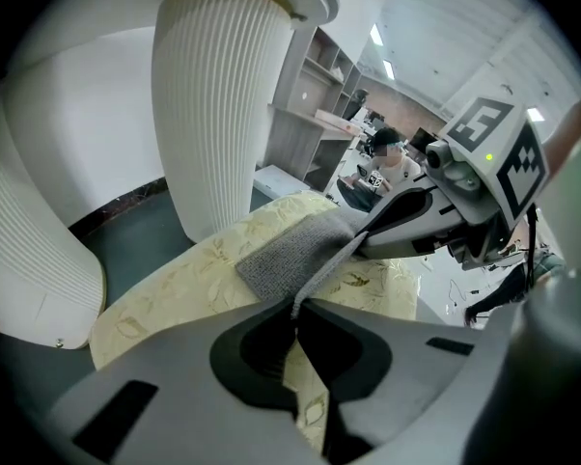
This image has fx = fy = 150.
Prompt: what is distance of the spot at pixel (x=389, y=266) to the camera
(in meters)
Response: 0.152 m.

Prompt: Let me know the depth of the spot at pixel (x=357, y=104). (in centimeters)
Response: 157.4 cm.

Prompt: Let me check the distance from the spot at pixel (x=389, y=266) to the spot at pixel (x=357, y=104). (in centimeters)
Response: 251.2 cm.

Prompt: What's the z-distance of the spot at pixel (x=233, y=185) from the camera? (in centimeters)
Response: 39.8 cm.

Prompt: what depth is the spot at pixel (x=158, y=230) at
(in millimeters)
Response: 533 mm.

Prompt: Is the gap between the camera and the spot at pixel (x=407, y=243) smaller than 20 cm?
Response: Yes.

